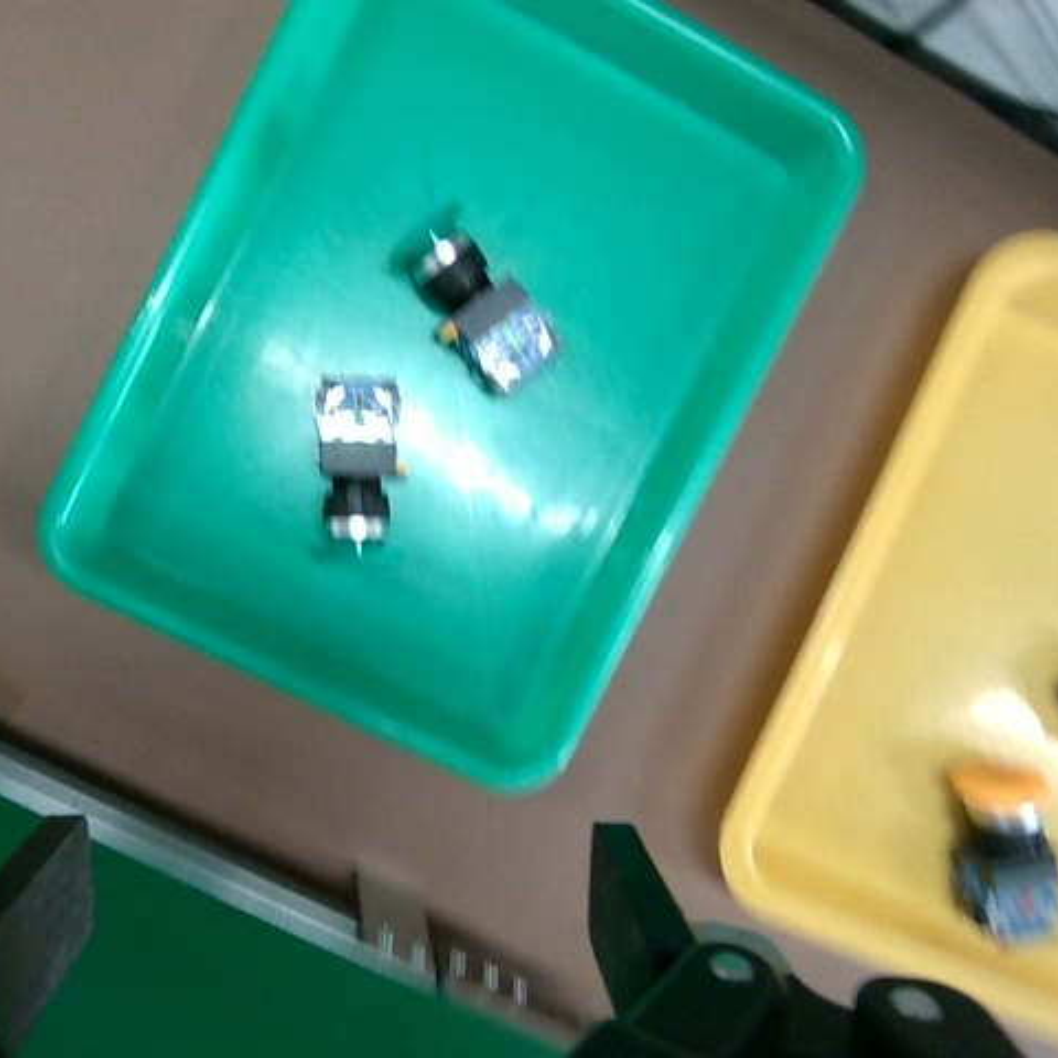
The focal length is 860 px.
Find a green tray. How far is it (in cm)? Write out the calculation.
Position in the image: (660, 186)
Edge pixels: (191, 210), (714, 469)
Span in pixels = sqrt((714 - 191)**2 + (469 - 210)**2) = 584 px
Actual span ~ 25.1 cm
Distance = focal length * actual span / span in pixels = 860 * 25.1 / 584 = 37.0 cm
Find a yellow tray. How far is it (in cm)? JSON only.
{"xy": [964, 605], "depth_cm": 41.1}
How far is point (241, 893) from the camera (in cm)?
33.2
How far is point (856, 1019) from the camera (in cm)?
9.7
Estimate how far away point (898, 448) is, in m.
0.380
